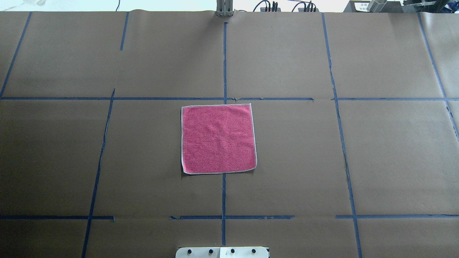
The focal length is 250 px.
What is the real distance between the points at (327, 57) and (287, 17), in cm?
23.9
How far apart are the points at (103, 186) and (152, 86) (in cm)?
37.7
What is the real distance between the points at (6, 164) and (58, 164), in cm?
16.1
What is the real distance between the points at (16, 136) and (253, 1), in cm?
110.5
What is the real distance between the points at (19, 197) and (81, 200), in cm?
19.0
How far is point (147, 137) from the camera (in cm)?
84.7
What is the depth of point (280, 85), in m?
0.924
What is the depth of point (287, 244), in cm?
73.3
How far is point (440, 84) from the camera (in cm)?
93.0
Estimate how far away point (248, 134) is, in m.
0.848
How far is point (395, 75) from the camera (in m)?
0.937
